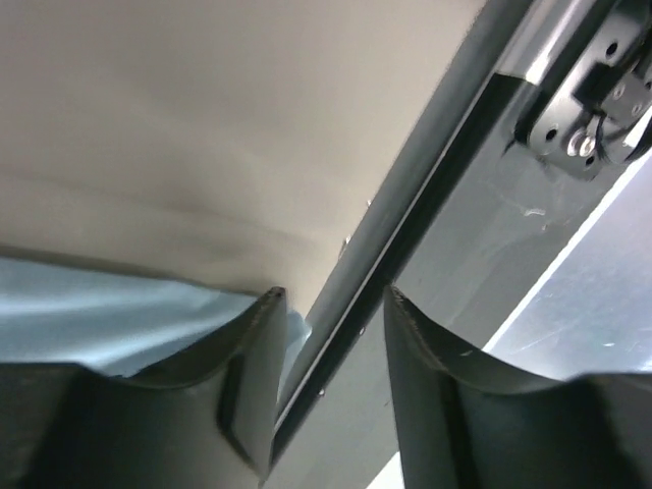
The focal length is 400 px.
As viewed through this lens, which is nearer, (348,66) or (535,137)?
(348,66)

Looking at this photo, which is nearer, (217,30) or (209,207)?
(217,30)

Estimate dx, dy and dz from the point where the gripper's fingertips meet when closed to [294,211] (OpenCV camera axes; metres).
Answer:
(-0.016, -0.033, 0.014)

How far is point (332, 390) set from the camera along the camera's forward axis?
244 mm

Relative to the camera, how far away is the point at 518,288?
258 mm

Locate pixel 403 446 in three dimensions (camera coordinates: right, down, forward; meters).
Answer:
(0.021, 0.058, 0.113)

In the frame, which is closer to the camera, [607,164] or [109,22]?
[109,22]

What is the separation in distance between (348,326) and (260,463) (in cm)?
11.7

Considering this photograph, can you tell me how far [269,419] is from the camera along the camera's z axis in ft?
0.40

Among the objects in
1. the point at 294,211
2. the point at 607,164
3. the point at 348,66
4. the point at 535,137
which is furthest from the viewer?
the point at 607,164

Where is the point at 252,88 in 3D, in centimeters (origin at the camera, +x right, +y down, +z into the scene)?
(-2.6, -5.1, 12.9)

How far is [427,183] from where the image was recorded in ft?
0.61

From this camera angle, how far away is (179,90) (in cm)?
12.1

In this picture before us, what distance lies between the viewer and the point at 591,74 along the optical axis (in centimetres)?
17.8

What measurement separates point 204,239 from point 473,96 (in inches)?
4.96

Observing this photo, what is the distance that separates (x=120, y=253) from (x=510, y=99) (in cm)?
17.3

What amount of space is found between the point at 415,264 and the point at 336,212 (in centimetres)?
6.0

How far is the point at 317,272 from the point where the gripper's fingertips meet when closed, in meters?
0.04

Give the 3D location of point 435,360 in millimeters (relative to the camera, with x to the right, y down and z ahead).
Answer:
(21, 24, 81)

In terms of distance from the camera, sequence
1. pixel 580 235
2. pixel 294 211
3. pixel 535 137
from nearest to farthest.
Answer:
1. pixel 294 211
2. pixel 535 137
3. pixel 580 235

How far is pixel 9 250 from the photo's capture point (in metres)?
0.13

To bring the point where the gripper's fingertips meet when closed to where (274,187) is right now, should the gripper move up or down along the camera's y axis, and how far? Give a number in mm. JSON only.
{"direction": "up", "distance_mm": 41}

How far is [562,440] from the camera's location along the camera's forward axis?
1.56 inches

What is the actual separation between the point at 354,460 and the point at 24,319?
259mm

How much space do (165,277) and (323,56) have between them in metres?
0.10

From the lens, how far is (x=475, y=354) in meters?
0.09

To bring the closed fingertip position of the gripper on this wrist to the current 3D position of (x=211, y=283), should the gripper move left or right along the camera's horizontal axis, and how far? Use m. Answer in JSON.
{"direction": "left", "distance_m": 0.052}
